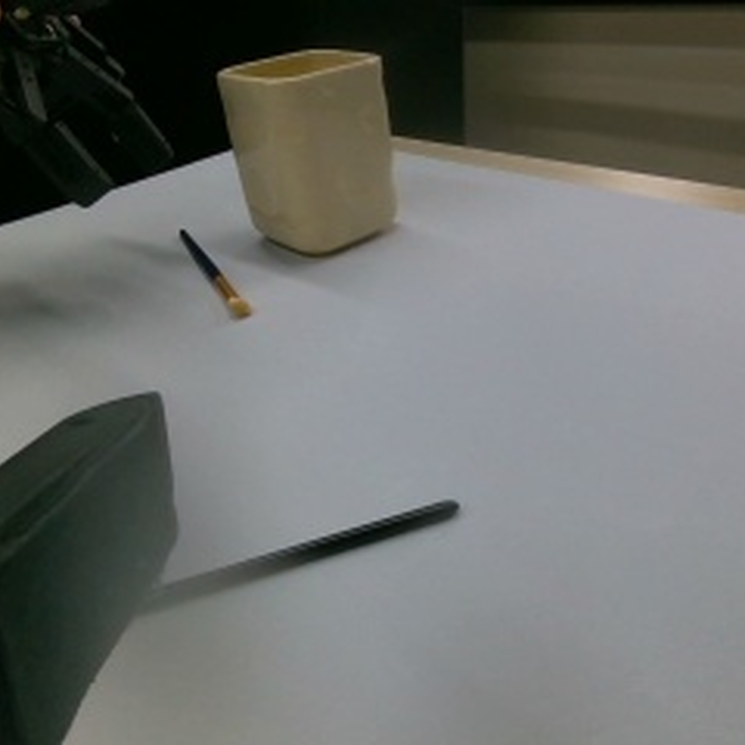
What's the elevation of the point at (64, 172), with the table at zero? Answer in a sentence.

Measured up from the table, the point at (64, 172) is at 8.4 cm.

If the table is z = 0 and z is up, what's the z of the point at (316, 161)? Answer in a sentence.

Measured up from the table, the point at (316, 161) is at 6.2 cm.

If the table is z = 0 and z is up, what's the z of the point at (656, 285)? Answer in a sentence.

Measured up from the table, the point at (656, 285) is at 0.0 cm.

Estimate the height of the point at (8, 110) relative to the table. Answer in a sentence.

Measured up from the table, the point at (8, 110) is at 11.8 cm.

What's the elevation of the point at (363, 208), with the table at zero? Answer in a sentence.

The point at (363, 208) is 2.5 cm above the table.

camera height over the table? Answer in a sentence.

The camera is 17.5 cm above the table.

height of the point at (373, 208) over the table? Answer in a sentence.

The point at (373, 208) is 2.2 cm above the table.

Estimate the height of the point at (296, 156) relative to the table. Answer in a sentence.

The point at (296, 156) is 6.7 cm above the table.

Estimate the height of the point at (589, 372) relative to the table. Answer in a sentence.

Measured up from the table, the point at (589, 372) is at 0.0 cm.

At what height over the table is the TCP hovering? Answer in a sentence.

The fingertips are 10.6 cm off the table.

